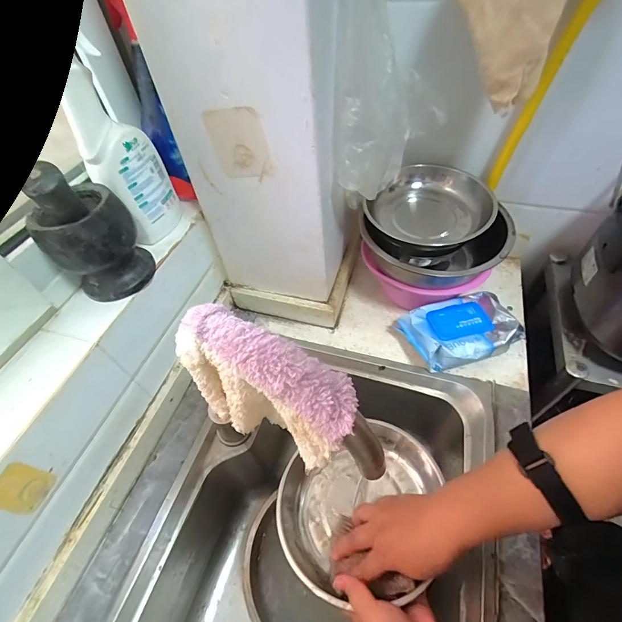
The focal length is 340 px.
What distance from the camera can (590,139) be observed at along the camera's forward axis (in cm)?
61.3

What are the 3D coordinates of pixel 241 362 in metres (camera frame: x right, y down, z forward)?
(-0.045, 0.033, 0.224)

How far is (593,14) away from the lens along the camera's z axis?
0.437 meters

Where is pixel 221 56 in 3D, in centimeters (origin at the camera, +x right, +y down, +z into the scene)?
(-9.3, -26.3, 35.6)

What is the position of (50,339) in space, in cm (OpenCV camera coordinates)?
(-31.7, 3.4, 41.9)

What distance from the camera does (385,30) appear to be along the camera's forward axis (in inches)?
15.74

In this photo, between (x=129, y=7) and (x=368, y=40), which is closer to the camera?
(x=129, y=7)

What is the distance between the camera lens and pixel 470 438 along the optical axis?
0.519 metres

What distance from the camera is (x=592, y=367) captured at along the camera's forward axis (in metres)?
0.542

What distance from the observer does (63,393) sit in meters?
0.382

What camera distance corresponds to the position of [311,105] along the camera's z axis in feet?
1.210

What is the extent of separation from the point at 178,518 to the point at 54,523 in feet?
0.468

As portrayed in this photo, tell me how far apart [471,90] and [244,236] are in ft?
1.248

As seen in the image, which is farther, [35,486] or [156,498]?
[156,498]

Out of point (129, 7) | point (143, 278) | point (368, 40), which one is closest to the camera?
point (129, 7)

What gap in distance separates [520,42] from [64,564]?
2.683ft

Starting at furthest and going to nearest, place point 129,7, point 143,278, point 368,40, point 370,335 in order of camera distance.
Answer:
point 370,335, point 143,278, point 368,40, point 129,7

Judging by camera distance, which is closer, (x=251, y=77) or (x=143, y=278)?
(x=251, y=77)

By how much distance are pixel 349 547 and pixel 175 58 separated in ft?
1.894

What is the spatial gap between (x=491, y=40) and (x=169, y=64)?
36.9 cm

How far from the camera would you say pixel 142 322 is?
0.481 metres

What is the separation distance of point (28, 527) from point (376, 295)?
0.611m

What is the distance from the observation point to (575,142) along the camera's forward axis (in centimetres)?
61.6
